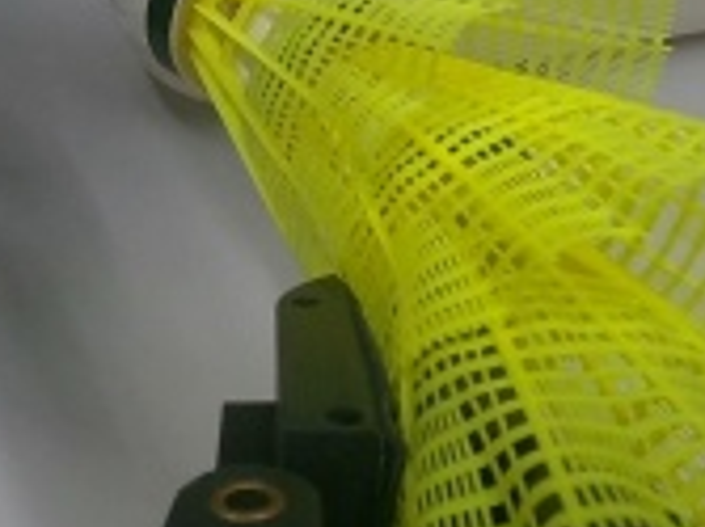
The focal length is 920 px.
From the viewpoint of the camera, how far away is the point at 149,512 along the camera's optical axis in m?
0.167

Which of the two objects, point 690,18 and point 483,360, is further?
point 690,18

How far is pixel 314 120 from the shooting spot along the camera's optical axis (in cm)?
11.9

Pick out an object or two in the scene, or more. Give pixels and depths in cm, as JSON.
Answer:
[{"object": "yellow skirt", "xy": [542, 276], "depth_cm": 9.5}]

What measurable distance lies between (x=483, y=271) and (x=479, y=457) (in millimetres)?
23

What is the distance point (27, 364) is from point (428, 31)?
0.116 metres

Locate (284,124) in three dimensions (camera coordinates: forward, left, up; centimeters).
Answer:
(12.4, 0.9, 1.9)

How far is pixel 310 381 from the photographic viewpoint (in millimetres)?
84

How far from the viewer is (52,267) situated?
0.209 meters

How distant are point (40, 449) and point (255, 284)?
0.062 meters

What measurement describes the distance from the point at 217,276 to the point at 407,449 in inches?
5.27

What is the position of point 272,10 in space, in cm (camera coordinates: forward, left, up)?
(13.1, 1.2, 3.6)

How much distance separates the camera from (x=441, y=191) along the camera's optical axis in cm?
10.0

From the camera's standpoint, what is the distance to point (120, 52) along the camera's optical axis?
0.894ft

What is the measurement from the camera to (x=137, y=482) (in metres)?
0.171

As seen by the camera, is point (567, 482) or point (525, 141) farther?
point (525, 141)

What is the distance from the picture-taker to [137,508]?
0.168 m

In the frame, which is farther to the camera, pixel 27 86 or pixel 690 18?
pixel 690 18
